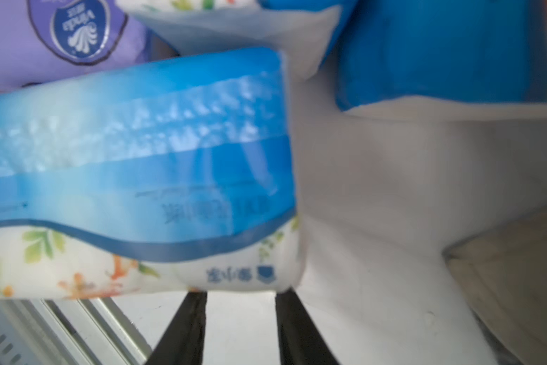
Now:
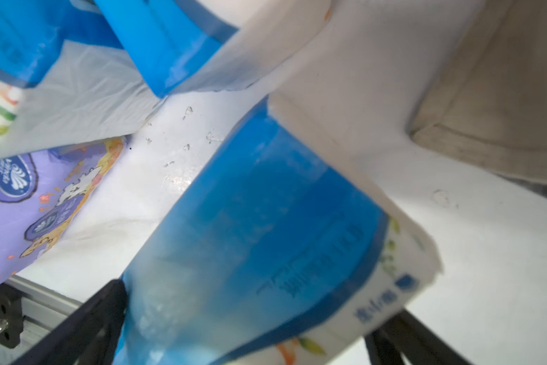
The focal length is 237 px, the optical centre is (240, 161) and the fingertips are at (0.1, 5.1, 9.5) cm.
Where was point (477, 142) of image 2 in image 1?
[495, 303]
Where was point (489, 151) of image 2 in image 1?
[501, 317]
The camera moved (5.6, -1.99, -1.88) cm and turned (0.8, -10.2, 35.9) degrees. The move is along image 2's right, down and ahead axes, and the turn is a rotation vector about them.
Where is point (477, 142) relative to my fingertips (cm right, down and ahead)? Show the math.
In image 1: (495, 303)
Lens distortion: small
With the camera's turn undone = (495, 303) rotated by (-0.8, 10.2, -35.9) degrees = (663, 104)
Disparity in x = 663 - 477 = 186 px
Pixels from centre = 663 - 240 = 423 px
Depth = (focal length * move right - pixels from centre * move ahead) / disparity = (237 * 5.6 - 423 * (-1.88)) / 186 = (1327.2 - (-795.24)) / 186 = 2122.44 / 186 = 11.4 cm
Right of the camera ~ 11.5 cm
Down from the camera ~ -0.8 cm
Offset = (right, down, depth) - fingertips = (11.5, -0.8, 11.4) - (0.1, 5.1, 9.5) = (11.4, -5.9, 1.9) cm
Is that point where the fingertips would close? no
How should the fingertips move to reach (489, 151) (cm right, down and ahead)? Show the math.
In image 1: (501, 317)
Lens distortion: small
With the camera's turn undone = (501, 317) rotated by (-0.8, 10.2, -35.9) degrees = (684, 114)
Disparity in x = 684 - 489 = 195 px
Pixels from centre = 684 - 240 = 444 px
Depth = (focal length * move right - pixels from centre * move ahead) / disparity = (237 * 5.6 - 444 * (-1.88)) / 195 = (1327.2 - (-834.72)) / 195 = 2161.92 / 195 = 11.1 cm
Right of the camera = (x - centre x) * depth / focal length = (489 - 240) * 11.1 / 237 = 11.7 cm
Down from the camera = (y - centre y) * depth / focal length = (151 - 161) * 11.1 / 237 = -0.5 cm
Offset = (right, down, depth) - fingertips = (11.7, -0.5, 11.1) - (0.1, 5.1, 9.5) = (11.6, -5.6, 1.6) cm
Is that point where the fingertips would close? no
